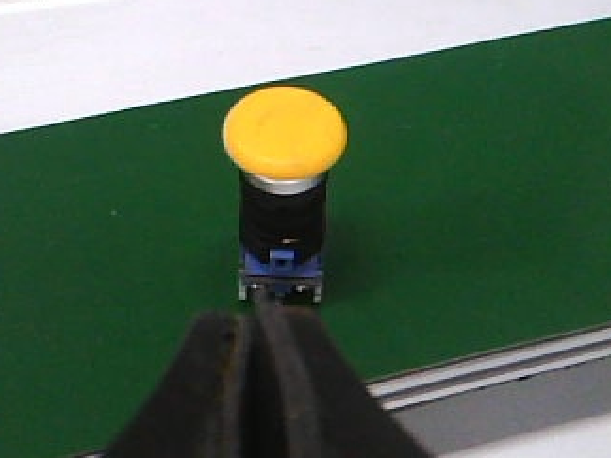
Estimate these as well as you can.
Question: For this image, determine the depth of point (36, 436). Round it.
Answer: 30 centimetres, roughly.

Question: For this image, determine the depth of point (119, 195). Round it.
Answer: 36 centimetres, roughly.

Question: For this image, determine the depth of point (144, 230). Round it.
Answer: 35 centimetres, roughly.

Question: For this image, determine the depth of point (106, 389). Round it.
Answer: 31 centimetres, roughly.

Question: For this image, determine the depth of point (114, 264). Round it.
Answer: 34 centimetres, roughly.

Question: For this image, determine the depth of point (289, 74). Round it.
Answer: 50 centimetres, roughly.

